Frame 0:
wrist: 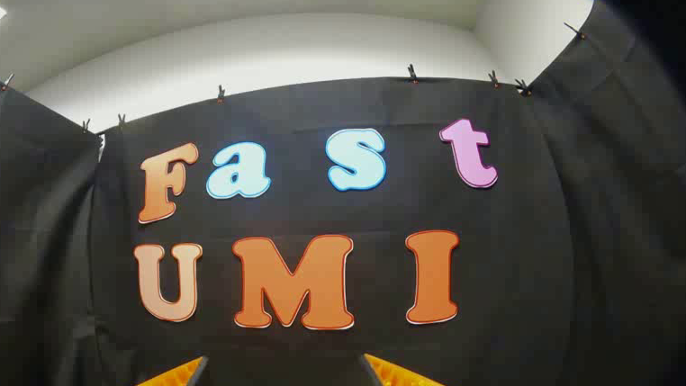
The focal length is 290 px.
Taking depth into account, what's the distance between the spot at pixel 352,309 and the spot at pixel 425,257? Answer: 0.28 m
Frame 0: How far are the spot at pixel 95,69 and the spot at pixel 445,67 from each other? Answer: 2.49 m
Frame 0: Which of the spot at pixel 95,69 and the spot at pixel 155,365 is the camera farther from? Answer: the spot at pixel 95,69
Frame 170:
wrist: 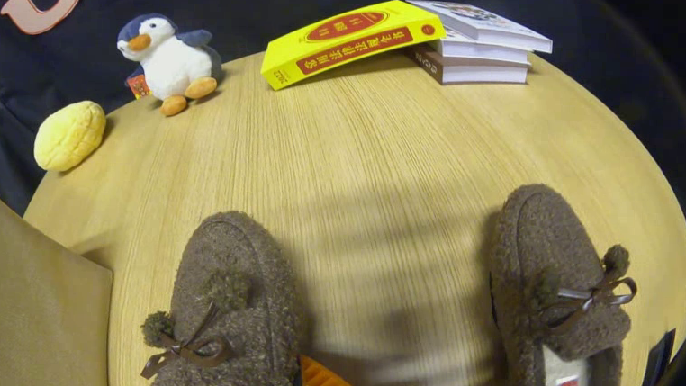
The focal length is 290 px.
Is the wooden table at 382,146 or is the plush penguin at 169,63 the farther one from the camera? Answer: the plush penguin
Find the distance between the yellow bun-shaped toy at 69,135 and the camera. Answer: 0.35 m
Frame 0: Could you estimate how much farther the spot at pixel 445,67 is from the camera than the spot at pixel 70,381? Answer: 0.78 m
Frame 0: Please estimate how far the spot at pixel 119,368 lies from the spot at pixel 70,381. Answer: 0.26 m
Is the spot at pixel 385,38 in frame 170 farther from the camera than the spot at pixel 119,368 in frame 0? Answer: no
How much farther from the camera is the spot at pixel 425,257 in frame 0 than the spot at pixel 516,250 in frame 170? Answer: 0.69 m
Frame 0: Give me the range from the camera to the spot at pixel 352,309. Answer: 0.79 m
